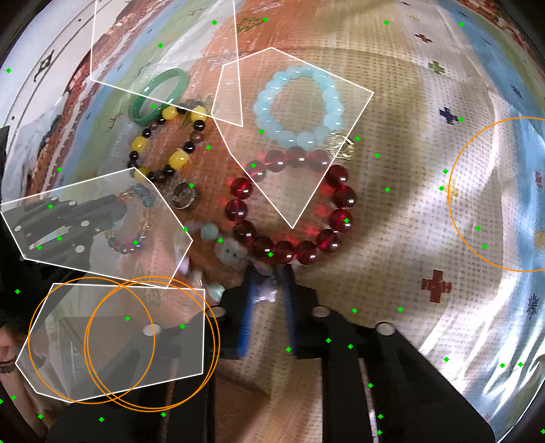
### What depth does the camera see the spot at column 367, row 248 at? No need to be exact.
~10 centimeters

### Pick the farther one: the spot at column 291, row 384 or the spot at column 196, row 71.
the spot at column 196, row 71

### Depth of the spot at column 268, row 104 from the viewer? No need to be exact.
~13 centimeters

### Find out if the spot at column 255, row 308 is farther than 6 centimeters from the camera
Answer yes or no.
yes

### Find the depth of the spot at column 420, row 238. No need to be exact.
~9 centimeters

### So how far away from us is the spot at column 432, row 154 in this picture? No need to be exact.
~10 centimeters

